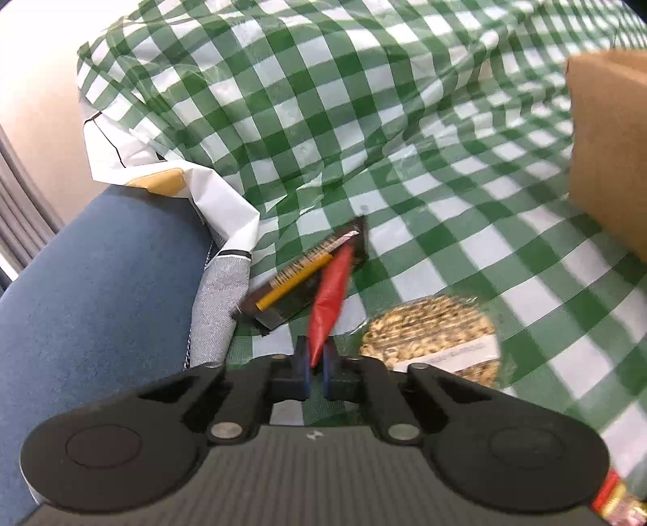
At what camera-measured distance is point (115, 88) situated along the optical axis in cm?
25.5

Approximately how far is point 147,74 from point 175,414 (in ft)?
1.268

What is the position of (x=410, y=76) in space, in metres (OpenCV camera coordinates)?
(0.116, -0.242, 0.305)

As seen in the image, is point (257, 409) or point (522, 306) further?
point (522, 306)

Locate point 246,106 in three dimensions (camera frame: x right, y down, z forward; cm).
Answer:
(-8.4, -19.8, 31.7)

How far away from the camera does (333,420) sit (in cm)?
15.8

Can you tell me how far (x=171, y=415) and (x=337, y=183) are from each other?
1.046 ft

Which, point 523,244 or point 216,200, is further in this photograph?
point 216,200

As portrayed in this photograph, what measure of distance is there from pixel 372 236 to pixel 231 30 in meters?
0.293

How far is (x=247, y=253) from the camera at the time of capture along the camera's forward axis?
0.797 feet

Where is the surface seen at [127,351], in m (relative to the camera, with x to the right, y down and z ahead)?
(-0.117, 0.050, 0.153)

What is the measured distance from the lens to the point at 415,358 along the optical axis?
14.0 cm

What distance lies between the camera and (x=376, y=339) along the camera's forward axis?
161mm

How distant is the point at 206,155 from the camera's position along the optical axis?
32.5cm

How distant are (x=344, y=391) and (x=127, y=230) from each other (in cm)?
21.5

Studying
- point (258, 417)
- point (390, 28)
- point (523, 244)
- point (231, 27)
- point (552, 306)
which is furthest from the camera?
point (390, 28)

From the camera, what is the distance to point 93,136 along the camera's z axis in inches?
9.78

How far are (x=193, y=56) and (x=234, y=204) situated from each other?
0.217 metres

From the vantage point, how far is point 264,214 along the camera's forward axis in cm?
37.0

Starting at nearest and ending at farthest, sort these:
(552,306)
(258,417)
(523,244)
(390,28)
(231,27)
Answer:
1. (258,417)
2. (552,306)
3. (523,244)
4. (231,27)
5. (390,28)

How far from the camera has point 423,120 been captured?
1.071 ft

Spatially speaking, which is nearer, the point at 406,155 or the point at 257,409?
the point at 257,409

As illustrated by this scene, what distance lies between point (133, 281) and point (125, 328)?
40 millimetres
